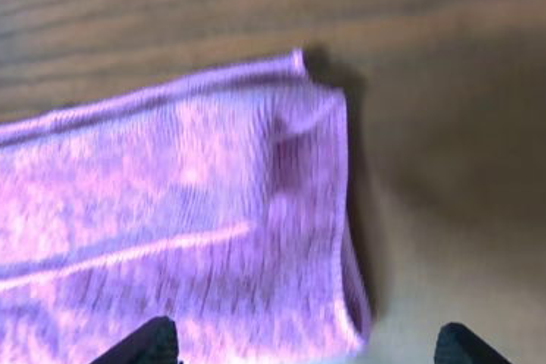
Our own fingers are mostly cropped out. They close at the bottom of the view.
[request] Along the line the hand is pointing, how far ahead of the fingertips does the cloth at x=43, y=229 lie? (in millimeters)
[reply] 109
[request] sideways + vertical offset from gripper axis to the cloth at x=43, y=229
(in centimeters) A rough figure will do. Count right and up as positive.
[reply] (-12, -3)
